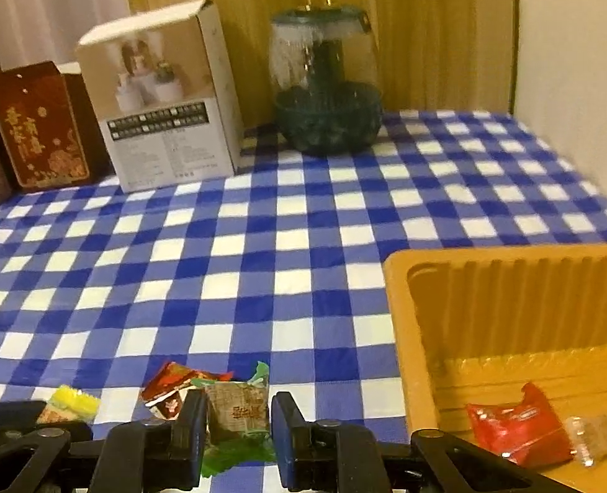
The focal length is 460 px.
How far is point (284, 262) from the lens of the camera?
1.204 feet

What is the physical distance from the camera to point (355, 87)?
1.571 feet

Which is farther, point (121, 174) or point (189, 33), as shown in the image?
point (121, 174)

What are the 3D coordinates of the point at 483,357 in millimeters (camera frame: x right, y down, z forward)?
(114, 66, 270)

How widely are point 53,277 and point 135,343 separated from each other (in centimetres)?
13.6

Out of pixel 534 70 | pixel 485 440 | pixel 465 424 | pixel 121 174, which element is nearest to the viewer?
pixel 485 440

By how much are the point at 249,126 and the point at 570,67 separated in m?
0.420

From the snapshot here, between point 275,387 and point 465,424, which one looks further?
point 275,387

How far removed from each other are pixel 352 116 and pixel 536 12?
0.301 metres

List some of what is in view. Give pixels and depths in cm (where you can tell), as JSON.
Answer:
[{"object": "clear-wrapped sweet", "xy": [603, 436]}, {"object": "glass jar", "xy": [327, 86]}, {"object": "white carton", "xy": [166, 98], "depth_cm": 43.9}, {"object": "red packet", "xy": [516, 424], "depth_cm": 19.4}, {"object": "red box", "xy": [35, 126], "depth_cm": 47.1}, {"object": "orange tray", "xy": [550, 297], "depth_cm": 25.5}]

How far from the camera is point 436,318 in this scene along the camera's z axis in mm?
261

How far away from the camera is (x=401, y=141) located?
54.0cm

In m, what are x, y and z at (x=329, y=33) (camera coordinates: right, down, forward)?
(0.032, -0.216, 0.437)

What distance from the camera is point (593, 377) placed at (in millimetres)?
246

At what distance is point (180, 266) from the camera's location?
0.372 meters

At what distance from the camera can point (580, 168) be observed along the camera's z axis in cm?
47.1

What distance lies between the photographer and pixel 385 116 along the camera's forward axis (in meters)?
0.608

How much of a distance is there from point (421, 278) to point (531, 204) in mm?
235
